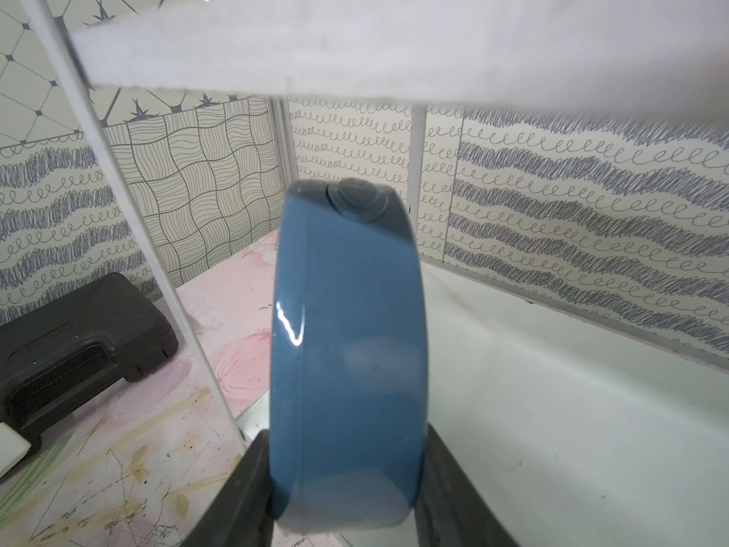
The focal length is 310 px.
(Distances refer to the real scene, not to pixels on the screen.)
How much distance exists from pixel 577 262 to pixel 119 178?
54.1 cm

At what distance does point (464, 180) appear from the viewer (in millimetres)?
504

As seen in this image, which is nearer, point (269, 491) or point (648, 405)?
point (269, 491)

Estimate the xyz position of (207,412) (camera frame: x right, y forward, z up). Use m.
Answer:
(-0.187, 0.349, -0.152)

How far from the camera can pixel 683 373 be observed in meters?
0.20

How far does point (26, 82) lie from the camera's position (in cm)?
33.8

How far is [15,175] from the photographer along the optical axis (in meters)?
0.35

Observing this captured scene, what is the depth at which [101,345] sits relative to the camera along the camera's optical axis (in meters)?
0.35

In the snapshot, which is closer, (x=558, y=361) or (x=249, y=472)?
(x=249, y=472)

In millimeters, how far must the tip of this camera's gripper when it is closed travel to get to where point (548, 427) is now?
131

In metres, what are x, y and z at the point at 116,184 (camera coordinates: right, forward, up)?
(-0.076, 0.087, 0.026)

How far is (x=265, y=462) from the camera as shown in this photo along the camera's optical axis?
0.255 ft

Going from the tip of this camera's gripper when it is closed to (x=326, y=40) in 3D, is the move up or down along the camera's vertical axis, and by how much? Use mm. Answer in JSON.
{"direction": "up", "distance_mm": 72}

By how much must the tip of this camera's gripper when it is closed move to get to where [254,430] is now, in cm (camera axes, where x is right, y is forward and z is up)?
(-5.4, 7.1, -3.2)

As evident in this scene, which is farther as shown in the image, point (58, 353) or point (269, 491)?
point (58, 353)

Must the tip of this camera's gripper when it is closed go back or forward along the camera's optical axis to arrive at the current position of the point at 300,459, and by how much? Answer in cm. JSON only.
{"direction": "back", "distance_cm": 2.5}

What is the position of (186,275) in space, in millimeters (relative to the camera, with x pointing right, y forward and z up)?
(-359, 586, -3)

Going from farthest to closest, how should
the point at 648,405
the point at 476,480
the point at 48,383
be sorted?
the point at 48,383
the point at 648,405
the point at 476,480

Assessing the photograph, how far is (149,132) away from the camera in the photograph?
1.519 feet

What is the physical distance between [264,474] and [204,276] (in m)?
0.55

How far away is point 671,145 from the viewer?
1.185 ft

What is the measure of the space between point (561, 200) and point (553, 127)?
92mm

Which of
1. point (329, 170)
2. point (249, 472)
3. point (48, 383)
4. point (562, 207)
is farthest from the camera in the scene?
point (329, 170)

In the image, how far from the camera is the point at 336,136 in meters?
0.60

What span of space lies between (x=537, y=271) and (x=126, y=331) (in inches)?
23.30

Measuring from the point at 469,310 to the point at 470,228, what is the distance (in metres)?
0.33

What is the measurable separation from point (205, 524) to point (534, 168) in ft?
1.64
